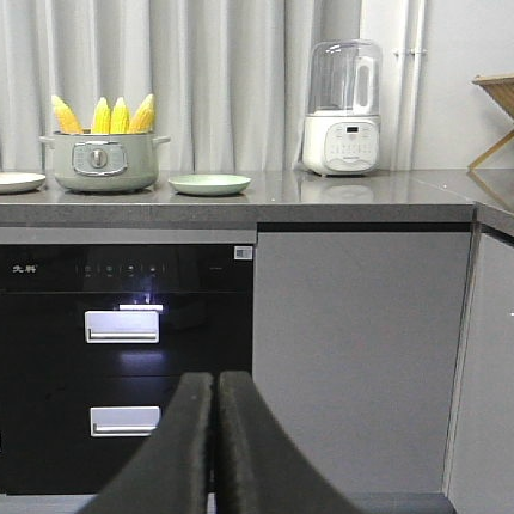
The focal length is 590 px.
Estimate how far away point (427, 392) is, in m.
1.374
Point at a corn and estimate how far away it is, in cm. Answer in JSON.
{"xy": [141, 124], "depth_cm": 137.7}
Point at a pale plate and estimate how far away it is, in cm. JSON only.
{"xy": [210, 184], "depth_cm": 130.6}
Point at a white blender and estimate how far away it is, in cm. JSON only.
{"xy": [341, 138], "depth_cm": 161.9}
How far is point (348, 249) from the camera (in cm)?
127.3
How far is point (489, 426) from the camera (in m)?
1.209
